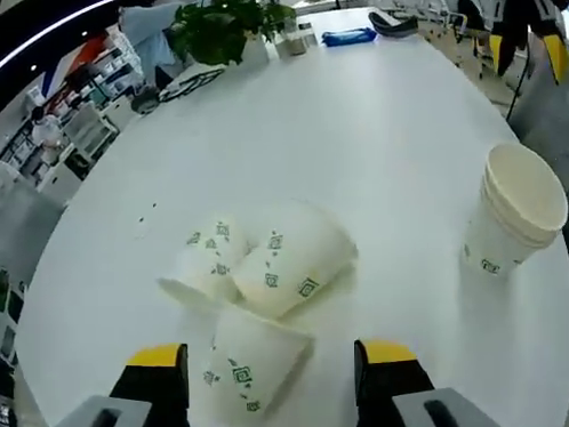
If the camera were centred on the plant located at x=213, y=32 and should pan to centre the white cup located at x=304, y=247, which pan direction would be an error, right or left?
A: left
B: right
A
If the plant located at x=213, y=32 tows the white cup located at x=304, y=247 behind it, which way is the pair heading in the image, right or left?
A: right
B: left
B
